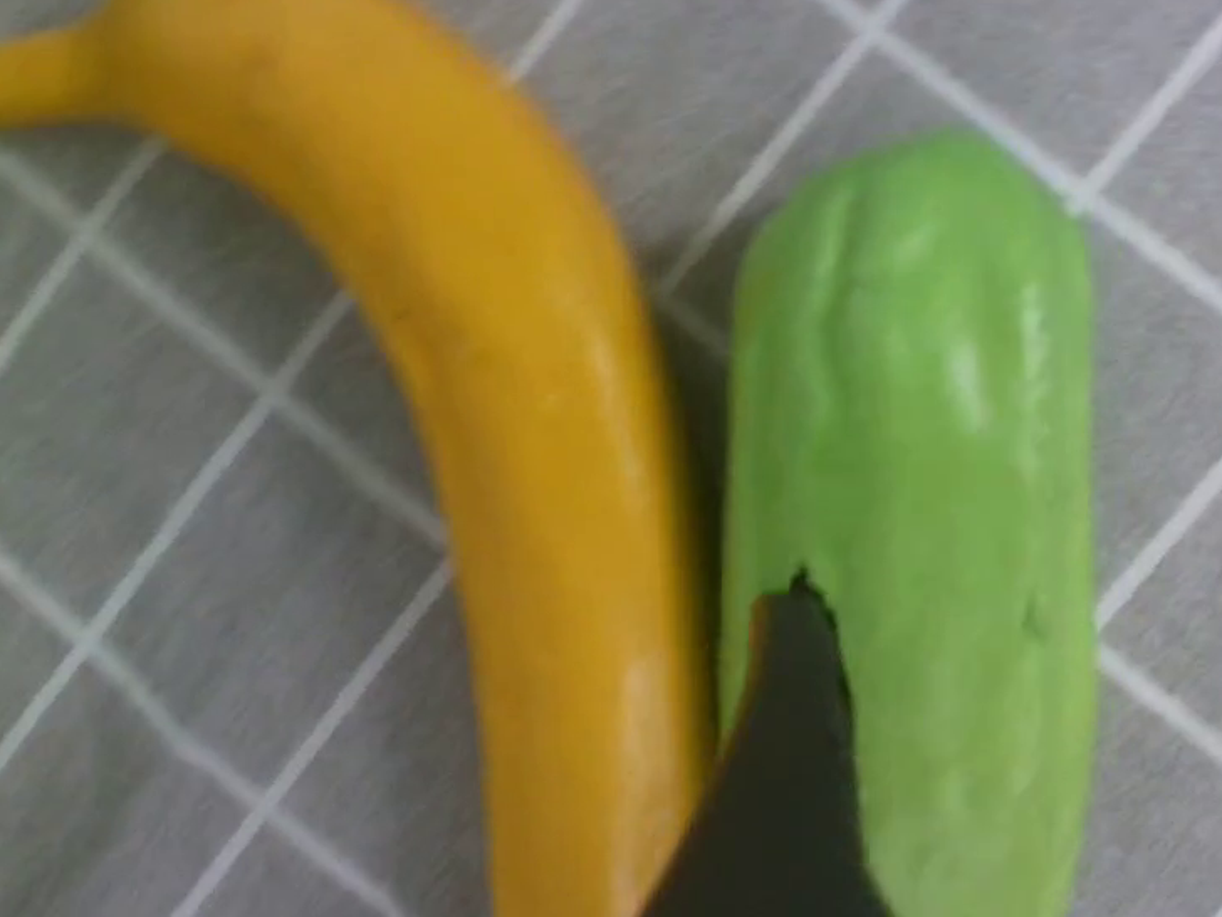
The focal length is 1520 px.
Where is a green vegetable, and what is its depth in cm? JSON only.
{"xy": [913, 289], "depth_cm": 17.7}
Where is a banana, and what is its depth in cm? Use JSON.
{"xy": [249, 54], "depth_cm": 20.2}
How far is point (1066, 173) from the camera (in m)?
0.216
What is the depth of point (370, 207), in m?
0.197
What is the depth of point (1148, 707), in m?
0.216
